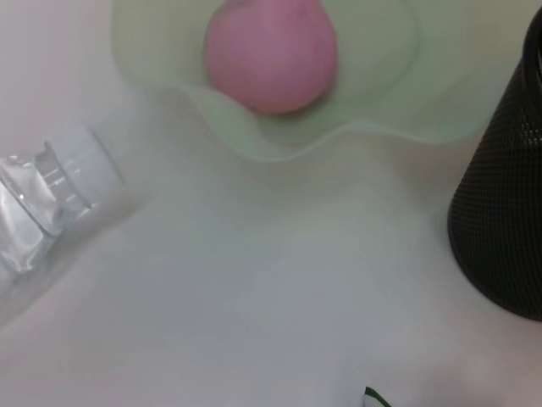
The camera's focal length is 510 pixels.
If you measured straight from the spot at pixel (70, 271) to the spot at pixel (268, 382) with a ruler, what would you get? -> It comes to 0.104 m.
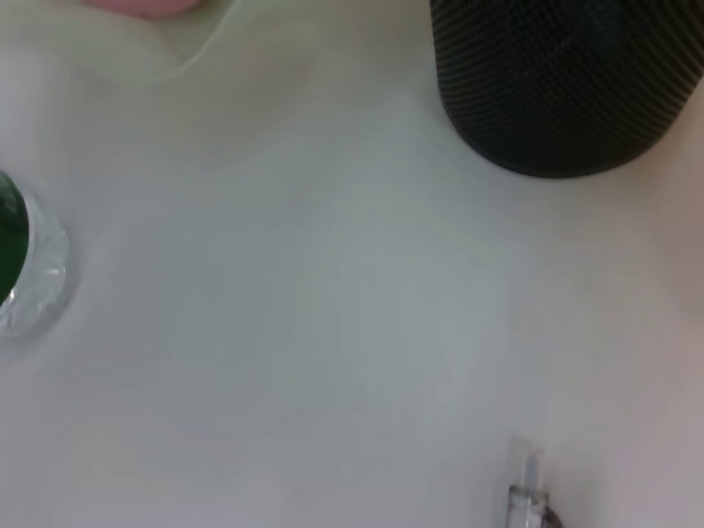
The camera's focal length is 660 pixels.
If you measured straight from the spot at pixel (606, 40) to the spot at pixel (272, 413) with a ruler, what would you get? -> It comes to 0.140 m.
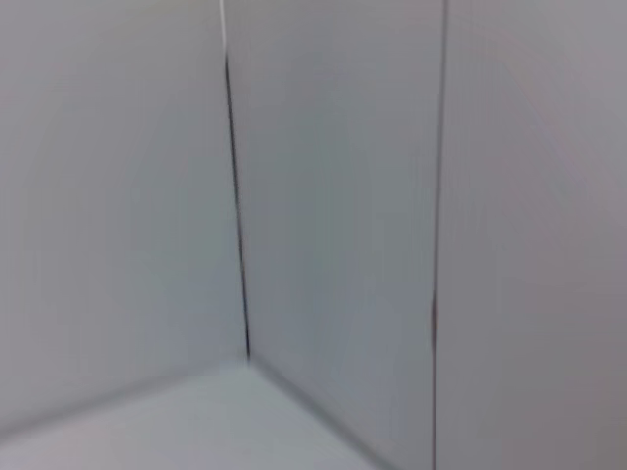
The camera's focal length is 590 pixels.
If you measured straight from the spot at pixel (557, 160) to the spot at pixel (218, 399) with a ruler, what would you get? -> It comes to 0.601 m.
